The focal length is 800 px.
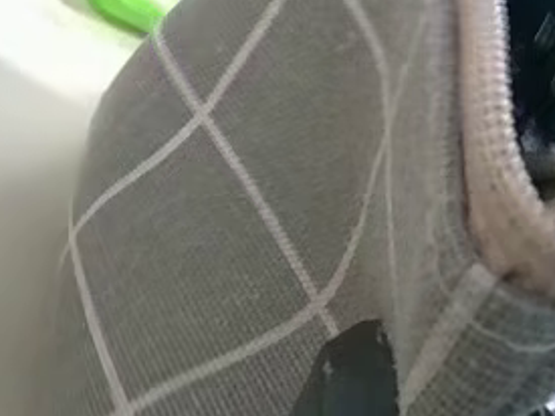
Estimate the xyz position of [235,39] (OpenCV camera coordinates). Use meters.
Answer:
(-0.007, -0.029, 0.141)

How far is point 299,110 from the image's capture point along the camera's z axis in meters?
0.124

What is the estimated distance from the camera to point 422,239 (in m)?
0.067

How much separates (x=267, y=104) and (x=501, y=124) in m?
0.067

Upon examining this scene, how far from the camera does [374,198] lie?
104 mm

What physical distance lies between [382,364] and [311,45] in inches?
2.61

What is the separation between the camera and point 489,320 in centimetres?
5.9

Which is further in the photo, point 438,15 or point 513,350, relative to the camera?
point 438,15

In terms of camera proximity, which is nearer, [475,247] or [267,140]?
[475,247]

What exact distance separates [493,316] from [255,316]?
0.190 feet

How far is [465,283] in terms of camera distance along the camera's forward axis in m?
0.060

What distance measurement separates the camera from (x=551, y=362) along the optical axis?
61 mm

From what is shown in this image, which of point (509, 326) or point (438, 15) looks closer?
point (509, 326)

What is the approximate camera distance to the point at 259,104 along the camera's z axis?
132mm

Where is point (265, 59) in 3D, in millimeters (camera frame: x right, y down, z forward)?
(-2, -24, 134)

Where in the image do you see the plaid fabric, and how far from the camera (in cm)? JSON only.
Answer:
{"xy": [241, 211], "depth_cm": 12.5}

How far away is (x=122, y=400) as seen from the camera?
12.1cm

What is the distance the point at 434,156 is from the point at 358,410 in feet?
0.076
